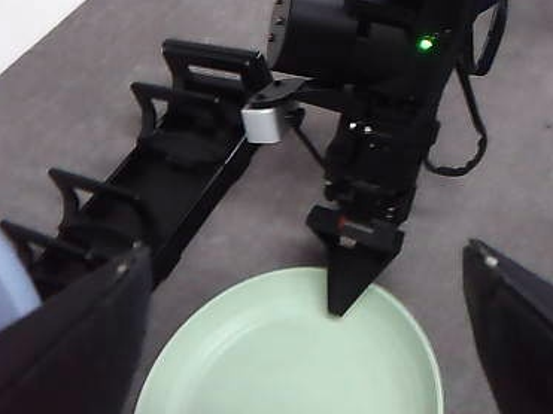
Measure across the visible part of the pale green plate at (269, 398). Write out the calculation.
Physical size: about 19.6 cm
Opposite edges: (146, 376), (440, 376)
Size in the image = 440 - 146 = 294 px
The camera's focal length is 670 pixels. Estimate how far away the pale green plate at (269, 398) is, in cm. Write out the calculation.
Distance = focal length * physical size / size in the image = 670 * 19.6 / 294 = 44.7 cm
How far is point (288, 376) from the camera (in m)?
0.459
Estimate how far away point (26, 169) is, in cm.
70.2
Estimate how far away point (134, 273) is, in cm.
11.6
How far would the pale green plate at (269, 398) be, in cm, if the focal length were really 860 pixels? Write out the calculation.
Distance = focal length * physical size / size in the image = 860 * 19.6 / 294 = 57.3 cm
